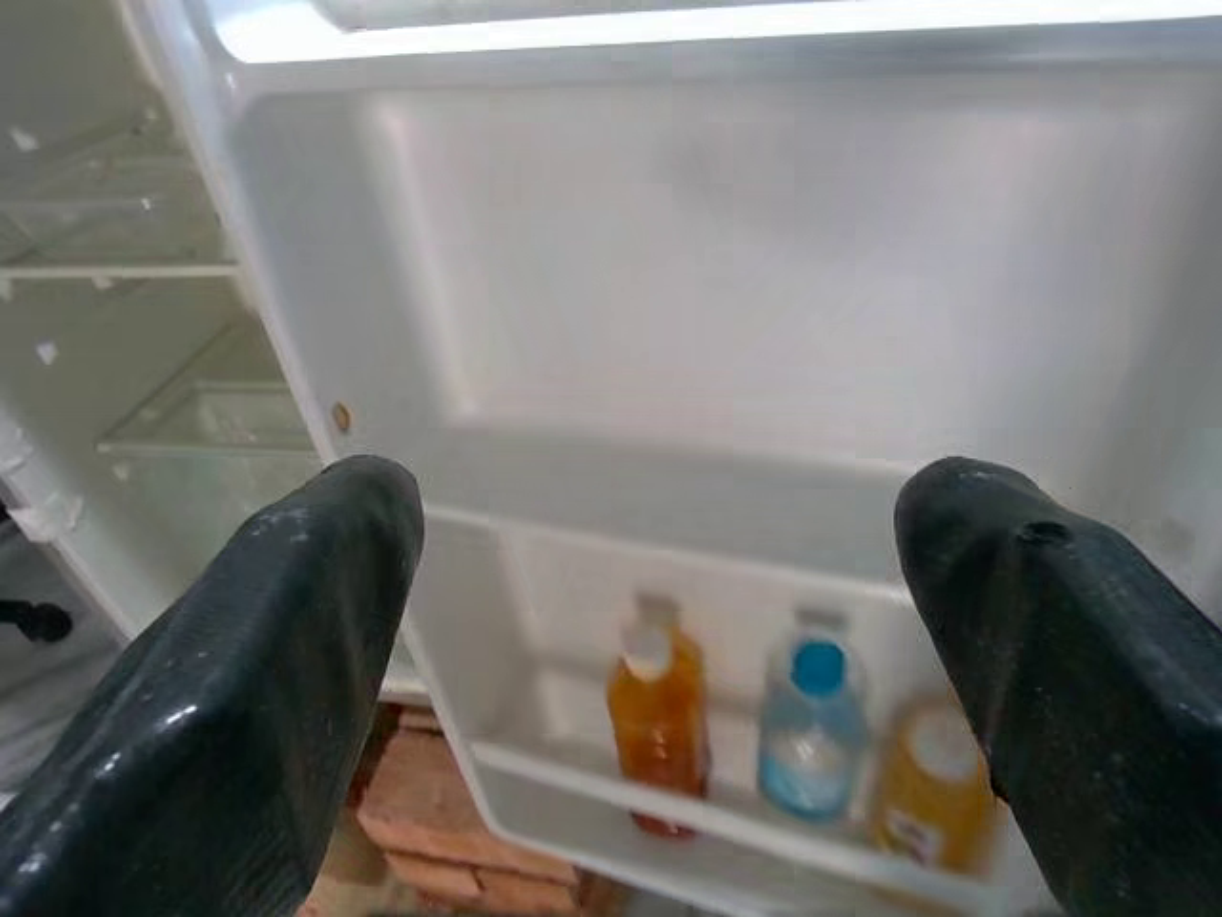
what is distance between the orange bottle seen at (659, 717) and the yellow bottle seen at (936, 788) roughly 0.161 meters
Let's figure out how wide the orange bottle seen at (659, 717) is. roughly 0.060 meters
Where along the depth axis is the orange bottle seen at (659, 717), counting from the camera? roughly 0.485 meters
